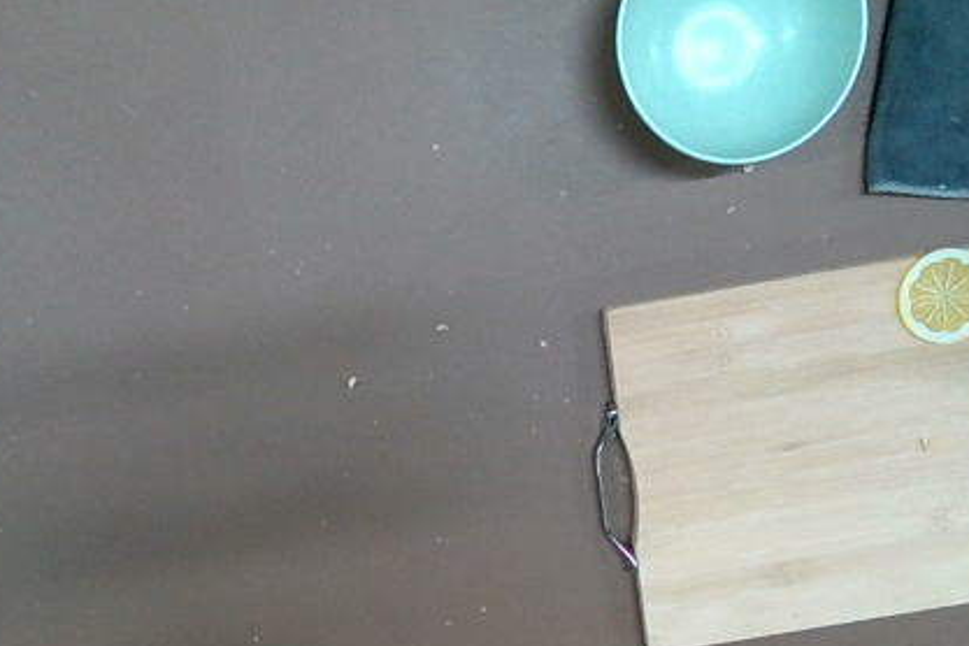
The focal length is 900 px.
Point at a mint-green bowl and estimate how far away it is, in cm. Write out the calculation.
Pixel: (740, 38)
Opposite edges: (616, 29), (865, 29)
Apparent span = 865 - 616 = 249 px
Physical span: about 13.3 cm
Distance from the camera = focal length * physical span / apparent span = 900 * 13.3 / 249 = 48.1 cm
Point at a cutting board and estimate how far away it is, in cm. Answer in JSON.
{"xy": [812, 444], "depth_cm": 57.1}
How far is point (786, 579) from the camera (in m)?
0.594
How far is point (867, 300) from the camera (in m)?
0.549
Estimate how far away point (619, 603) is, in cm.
61.1
